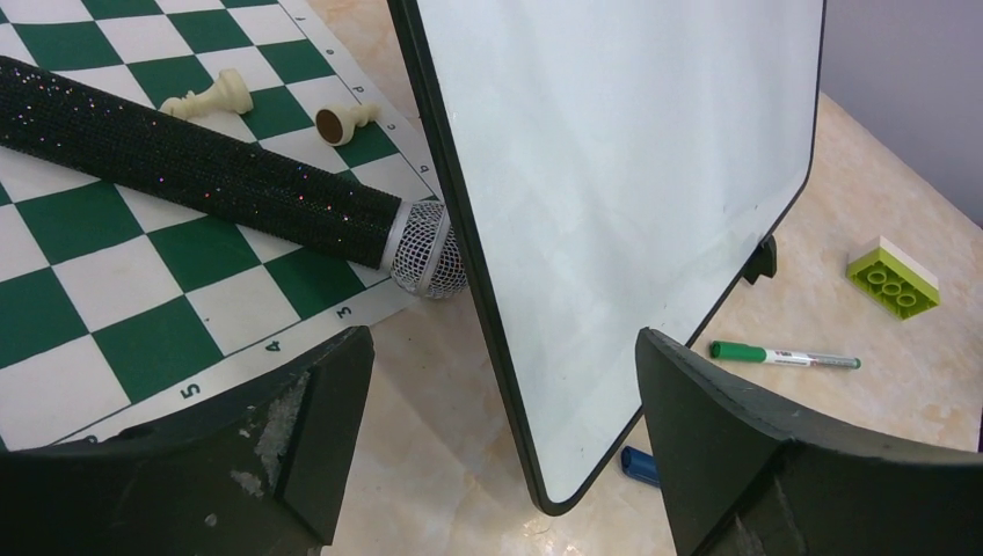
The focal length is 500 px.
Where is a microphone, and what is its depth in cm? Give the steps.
Pixel: (80, 127)
Opposite edges: (218, 217), (243, 142)
Apparent size = √((243 - 218)² + (217 - 142)²) = 79 px
Actual size ≈ 3.7 cm
Depth = focal length · actual size / apparent size = 500 · 3.7 / 79 = 23.4 cm
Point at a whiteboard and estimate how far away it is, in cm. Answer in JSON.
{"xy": [619, 110], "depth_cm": 19.6}
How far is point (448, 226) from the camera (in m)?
0.239
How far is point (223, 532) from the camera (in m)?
0.073
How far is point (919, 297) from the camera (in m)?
0.431
